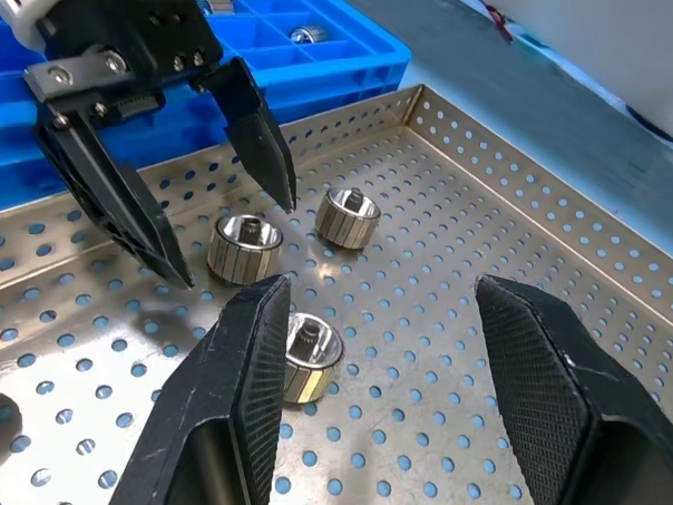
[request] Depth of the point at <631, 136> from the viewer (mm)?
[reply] 523 millimeters.
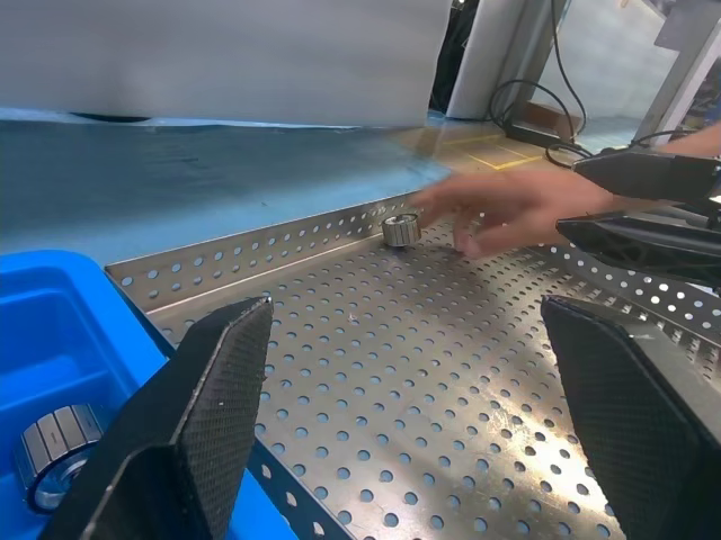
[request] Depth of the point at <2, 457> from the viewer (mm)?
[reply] 155 millimeters.
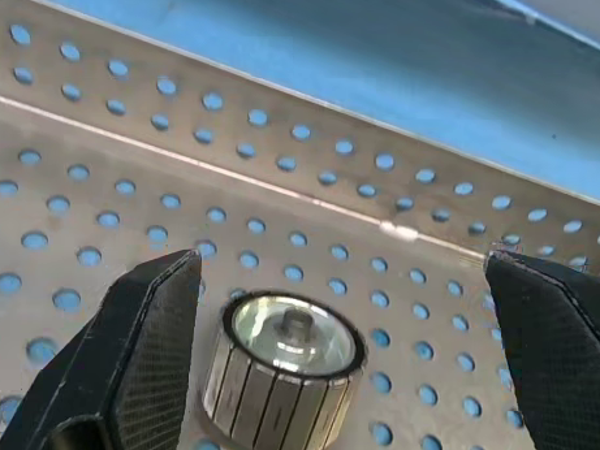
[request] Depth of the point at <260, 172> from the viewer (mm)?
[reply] 177 millimeters.
